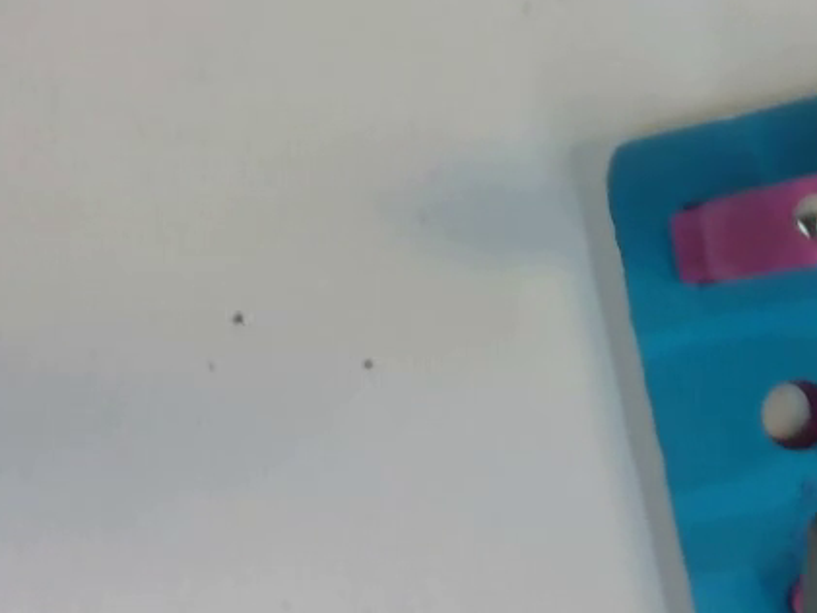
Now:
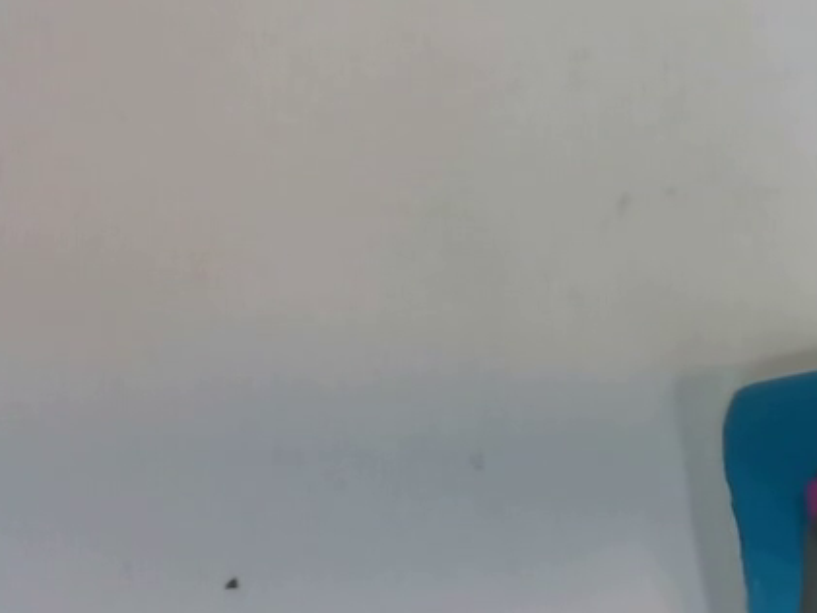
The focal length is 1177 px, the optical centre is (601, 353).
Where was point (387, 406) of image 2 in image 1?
[345, 178]
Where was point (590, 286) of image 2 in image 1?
[501, 75]
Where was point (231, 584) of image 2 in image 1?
[230, 322]
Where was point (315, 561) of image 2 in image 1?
[294, 303]
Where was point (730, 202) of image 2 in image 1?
[608, 4]
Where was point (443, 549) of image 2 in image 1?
[394, 290]
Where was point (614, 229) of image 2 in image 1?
[517, 29]
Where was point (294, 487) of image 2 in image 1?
[275, 246]
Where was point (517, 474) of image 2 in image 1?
[449, 228]
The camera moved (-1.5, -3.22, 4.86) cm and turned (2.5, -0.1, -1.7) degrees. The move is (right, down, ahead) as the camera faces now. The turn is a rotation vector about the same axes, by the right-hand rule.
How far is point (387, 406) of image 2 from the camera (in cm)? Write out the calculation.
Same point in image 1: (345, 178)
Lens distortion: small
Without the rotation = (345, 178) rotated by (-2.5, 0.1, 1.7) degrees = (353, 223)
Parallax in y = 223 - 406 = -183 px
Pixels from centre = 223 - 353 = -130 px
Depth = (focal length · move down - pixels from centre · move ahead) / parallax = (1177 · (-3.22) - (-130) · 4.86) / (-183) = (-3789.94 - (-631.8)) / (-183) = -3158.14 / (-183) = 17.3 cm
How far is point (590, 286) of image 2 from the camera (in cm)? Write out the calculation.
Same point in image 1: (501, 75)
Lens distortion: small
Without the rotation = (501, 75) rotated by (-2.5, 0.1, 1.7) degrees = (511, 126)
Parallax in y = 126 - 286 = -160 px
Pixels from centre = 126 - 353 = -227 px
Depth = (focal length · move down - pixels from centre · move ahead) / parallax = (1177 · (-3.22) - (-227) · 4.86) / (-160) = (-3789.94 - (-1103.22)) / (-160) = -2686.72 / (-160) = 16.8 cm
